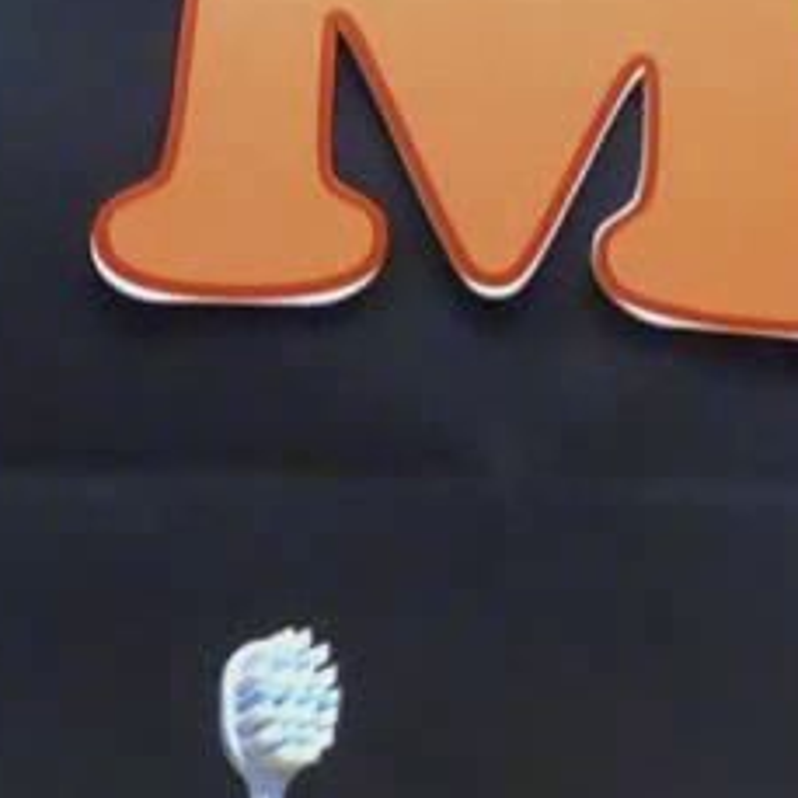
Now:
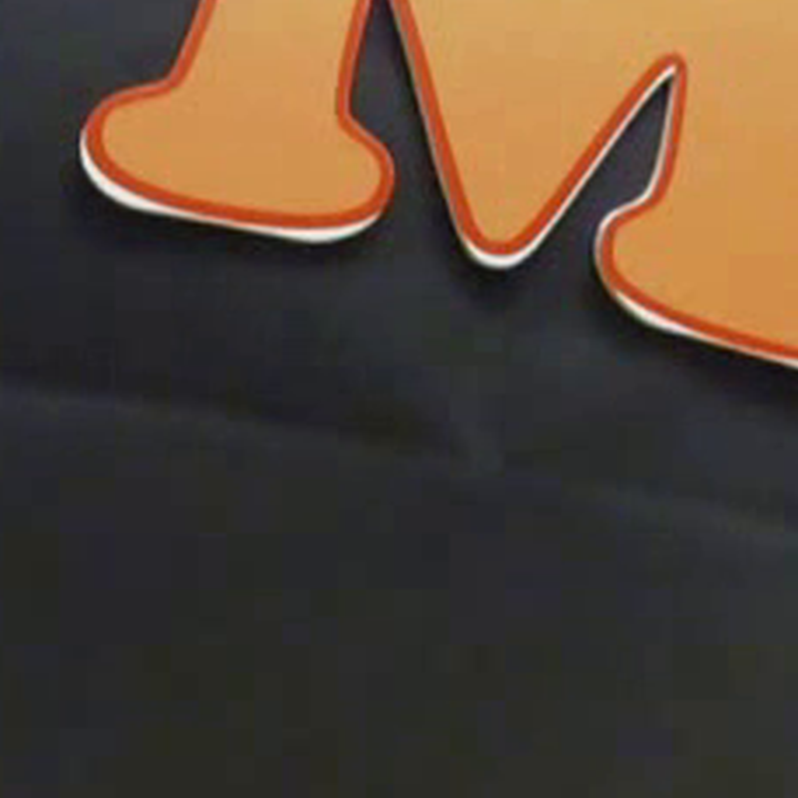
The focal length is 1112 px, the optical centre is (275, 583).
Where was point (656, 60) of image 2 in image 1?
[625, 63]
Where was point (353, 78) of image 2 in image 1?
[332, 138]
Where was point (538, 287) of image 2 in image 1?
[543, 307]
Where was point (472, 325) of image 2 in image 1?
[485, 353]
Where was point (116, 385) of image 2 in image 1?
[168, 459]
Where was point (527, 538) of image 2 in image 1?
[570, 539]
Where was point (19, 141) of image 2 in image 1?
[32, 253]
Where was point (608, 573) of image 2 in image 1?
[652, 559]
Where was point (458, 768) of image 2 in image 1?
[537, 753]
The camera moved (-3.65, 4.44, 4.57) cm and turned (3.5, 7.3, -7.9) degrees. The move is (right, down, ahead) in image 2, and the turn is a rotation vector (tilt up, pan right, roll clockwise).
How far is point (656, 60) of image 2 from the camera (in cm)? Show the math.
Match in image 1: (625, 63)
Lens distortion: too large to triangulate
Estimated depth: about 43.5 cm
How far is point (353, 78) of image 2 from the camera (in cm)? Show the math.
Match in image 1: (332, 138)
Lens distortion: too large to triangulate
Estimated depth: about 40.8 cm
